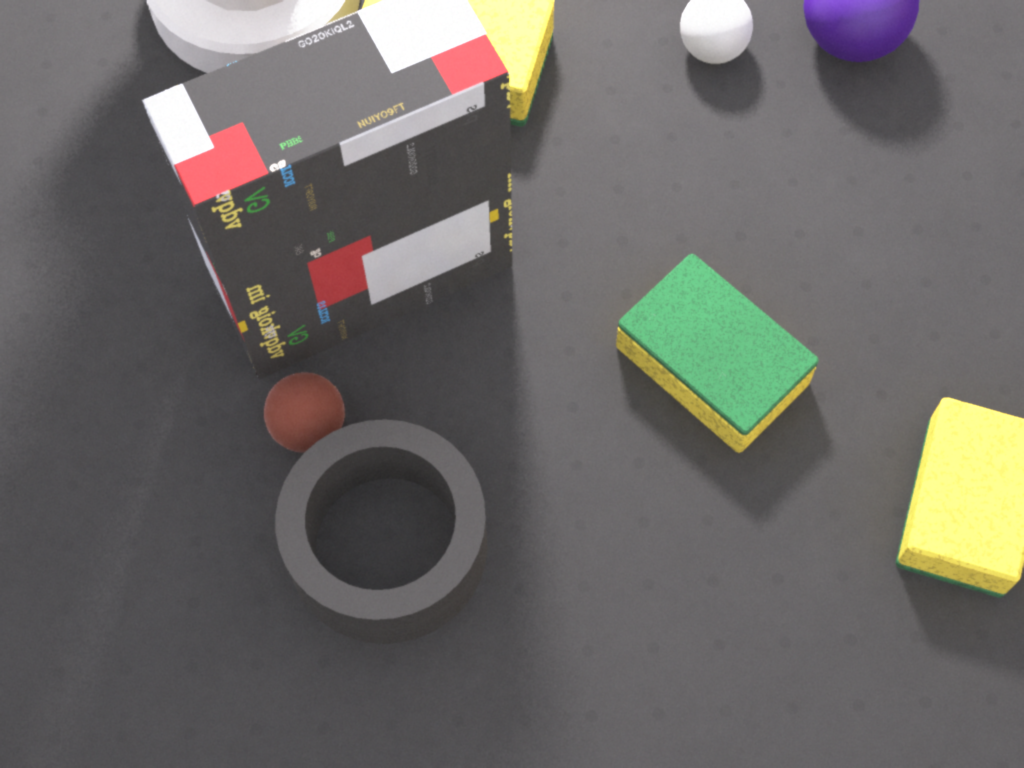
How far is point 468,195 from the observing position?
82.7 centimetres

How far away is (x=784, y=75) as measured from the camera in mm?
973

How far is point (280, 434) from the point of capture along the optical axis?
85.0 cm

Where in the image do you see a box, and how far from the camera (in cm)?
(345, 174), 75.4 cm

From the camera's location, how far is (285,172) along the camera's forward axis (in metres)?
0.729

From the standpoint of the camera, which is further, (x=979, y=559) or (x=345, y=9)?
(x=345, y=9)

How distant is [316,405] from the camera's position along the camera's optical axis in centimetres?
84.6

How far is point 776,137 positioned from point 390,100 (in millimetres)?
303

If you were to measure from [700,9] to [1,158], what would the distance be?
42.0 cm

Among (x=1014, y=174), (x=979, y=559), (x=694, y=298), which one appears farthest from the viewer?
(x=1014, y=174)

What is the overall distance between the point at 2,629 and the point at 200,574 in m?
0.105

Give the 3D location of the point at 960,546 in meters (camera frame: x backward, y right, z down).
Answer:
(-0.822, 0.228, 0.082)

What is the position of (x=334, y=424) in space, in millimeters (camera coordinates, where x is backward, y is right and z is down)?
(-854, -94, 21)

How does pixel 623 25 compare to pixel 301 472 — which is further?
pixel 623 25

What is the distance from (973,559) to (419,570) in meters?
0.284

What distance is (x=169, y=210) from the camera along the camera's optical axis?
939mm

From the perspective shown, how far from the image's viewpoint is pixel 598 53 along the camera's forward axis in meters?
0.980

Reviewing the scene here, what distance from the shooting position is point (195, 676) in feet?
2.725
